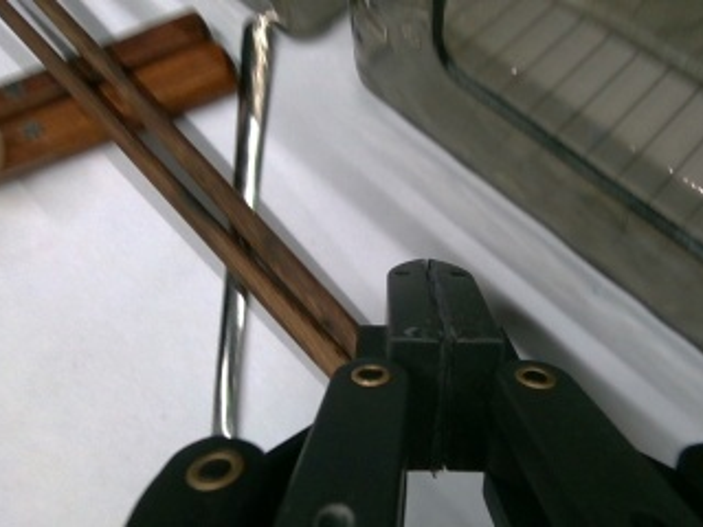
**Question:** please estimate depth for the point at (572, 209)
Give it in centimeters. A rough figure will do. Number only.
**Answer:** 11

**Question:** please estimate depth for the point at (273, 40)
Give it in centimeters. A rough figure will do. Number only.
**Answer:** 16

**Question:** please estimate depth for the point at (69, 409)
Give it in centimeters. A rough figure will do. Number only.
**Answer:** 12

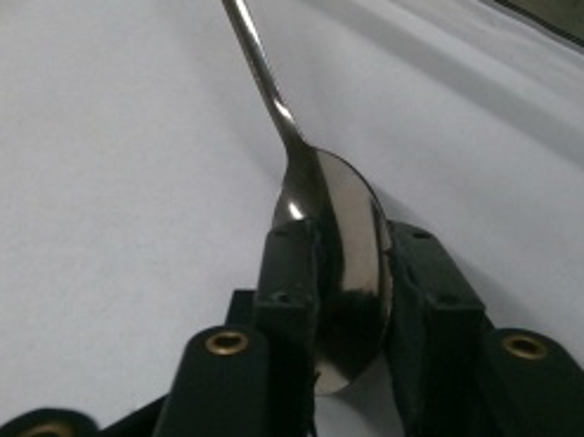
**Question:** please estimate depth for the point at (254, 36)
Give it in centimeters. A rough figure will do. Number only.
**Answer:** 15

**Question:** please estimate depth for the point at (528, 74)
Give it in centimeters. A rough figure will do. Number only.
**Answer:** 13

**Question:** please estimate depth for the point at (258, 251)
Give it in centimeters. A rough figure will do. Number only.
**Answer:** 12

